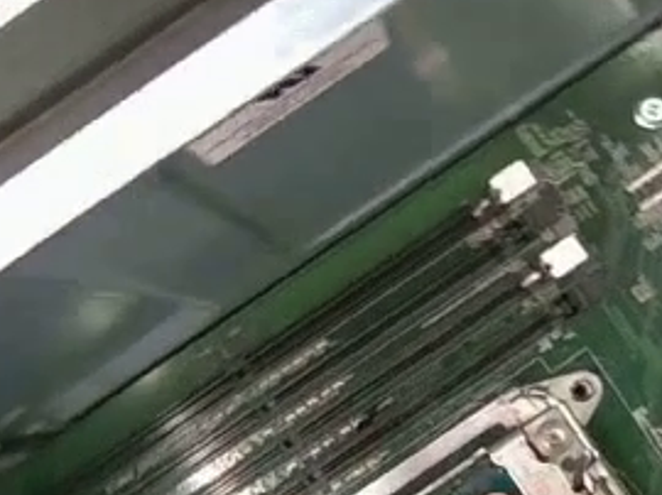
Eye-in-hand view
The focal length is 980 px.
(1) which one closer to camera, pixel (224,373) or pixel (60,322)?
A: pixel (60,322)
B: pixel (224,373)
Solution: A: pixel (60,322)
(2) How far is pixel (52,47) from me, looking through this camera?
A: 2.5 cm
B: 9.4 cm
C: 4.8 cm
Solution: B: 9.4 cm
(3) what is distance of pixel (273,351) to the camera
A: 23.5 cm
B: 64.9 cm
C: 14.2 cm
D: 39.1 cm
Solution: A: 23.5 cm
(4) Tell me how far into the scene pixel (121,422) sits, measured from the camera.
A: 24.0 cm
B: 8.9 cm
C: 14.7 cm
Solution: A: 24.0 cm
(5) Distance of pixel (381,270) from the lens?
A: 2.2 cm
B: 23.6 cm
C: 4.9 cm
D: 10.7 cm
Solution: B: 23.6 cm
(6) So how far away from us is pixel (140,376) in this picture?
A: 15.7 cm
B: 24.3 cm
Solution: B: 24.3 cm
